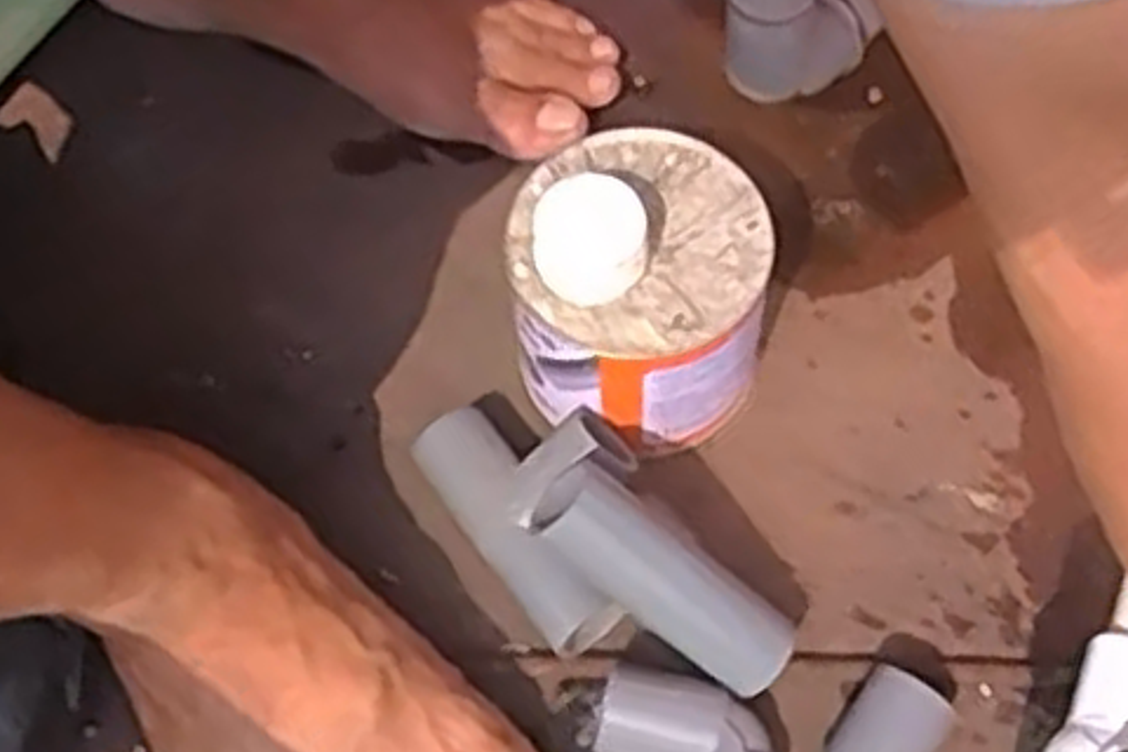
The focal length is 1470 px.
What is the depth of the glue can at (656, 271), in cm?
57.5
